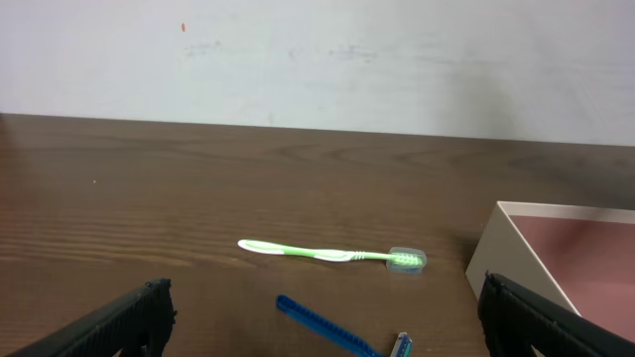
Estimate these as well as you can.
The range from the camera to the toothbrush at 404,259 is 31.5 cm.
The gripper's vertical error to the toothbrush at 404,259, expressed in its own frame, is 13.7 cm down.
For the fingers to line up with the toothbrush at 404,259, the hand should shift 8.3 cm right.
